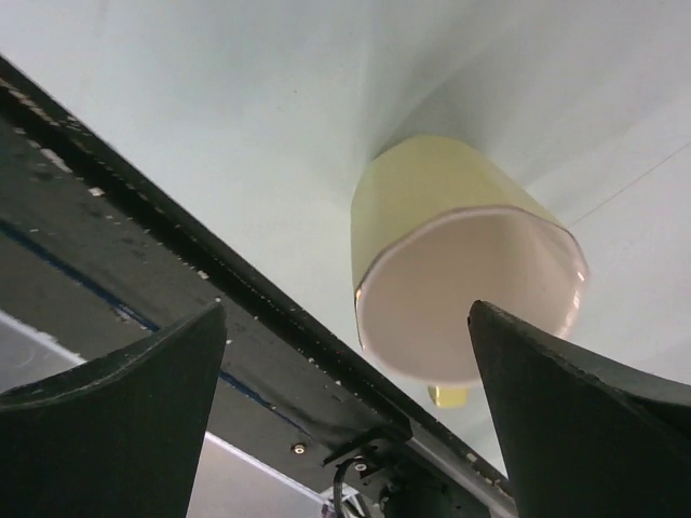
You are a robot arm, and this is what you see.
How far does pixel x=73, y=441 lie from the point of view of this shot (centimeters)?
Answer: 6.8cm
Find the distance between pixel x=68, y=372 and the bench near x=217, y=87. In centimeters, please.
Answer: 16.7cm
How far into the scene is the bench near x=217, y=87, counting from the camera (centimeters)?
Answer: 21.2cm
